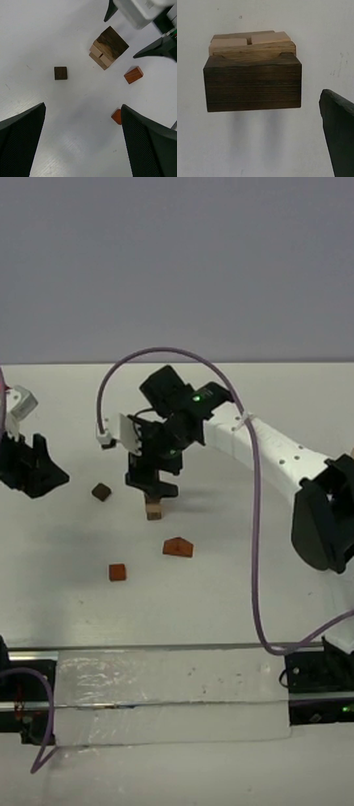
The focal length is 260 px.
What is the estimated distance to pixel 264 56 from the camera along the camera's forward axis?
0.172m

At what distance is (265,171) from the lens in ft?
1.029

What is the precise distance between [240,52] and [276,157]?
0.170 m

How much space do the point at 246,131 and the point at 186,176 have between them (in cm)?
9.2

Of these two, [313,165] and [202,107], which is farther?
[313,165]

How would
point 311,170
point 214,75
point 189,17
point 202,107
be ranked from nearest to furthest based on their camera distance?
1. point 214,75
2. point 189,17
3. point 202,107
4. point 311,170

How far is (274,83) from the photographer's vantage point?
0.156 metres

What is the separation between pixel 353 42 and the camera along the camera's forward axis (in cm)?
26.1

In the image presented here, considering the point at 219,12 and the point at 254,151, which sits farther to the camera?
the point at 254,151

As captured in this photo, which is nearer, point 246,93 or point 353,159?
point 353,159

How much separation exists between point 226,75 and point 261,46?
4.3 centimetres

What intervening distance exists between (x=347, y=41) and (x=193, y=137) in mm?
194

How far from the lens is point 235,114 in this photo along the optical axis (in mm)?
280

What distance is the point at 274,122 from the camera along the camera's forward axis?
289 millimetres

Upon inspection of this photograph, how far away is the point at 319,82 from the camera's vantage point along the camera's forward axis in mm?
274

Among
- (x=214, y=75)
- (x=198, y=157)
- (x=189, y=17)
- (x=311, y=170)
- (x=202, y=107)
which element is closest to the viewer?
(x=214, y=75)

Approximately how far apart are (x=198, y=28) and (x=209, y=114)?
9.3 cm

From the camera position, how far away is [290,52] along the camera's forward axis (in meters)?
0.176

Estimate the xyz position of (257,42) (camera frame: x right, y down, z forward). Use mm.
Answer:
(-6, -36, 197)

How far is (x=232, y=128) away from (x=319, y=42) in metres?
0.132

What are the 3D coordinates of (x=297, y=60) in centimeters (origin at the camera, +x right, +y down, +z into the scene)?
(1.9, -1.7, 15.9)

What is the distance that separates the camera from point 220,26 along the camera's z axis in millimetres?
242

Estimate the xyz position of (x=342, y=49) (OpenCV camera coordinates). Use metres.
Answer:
(0.079, -0.041, 0.262)
